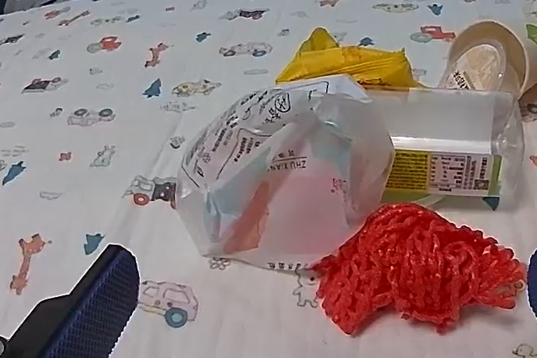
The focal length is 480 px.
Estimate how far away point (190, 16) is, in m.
0.563
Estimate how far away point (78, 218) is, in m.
0.297
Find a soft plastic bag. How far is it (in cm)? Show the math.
Pixel: (284, 176)
Edges: (243, 97), (328, 254)
Span in the image = √((328 - 243)² + (254 - 97)²) = 179 px
True span ≈ 9.0 cm
Distance from the camera = focal length × true span / span in the image = 480 × 9.0 / 179 = 24.1 cm
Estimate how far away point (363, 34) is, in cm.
48.1
